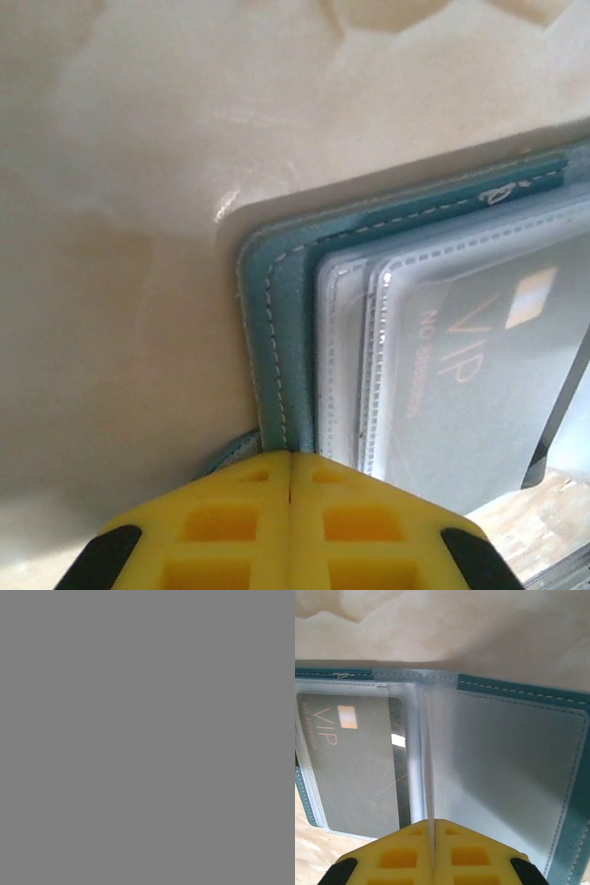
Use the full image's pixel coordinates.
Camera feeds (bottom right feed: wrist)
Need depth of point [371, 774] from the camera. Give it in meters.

0.124m

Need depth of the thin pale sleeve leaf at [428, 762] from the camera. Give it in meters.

0.121m

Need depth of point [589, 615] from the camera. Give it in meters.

0.090m

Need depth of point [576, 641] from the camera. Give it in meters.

0.094m

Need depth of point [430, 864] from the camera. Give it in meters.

0.060m

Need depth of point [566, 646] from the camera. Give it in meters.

0.095m

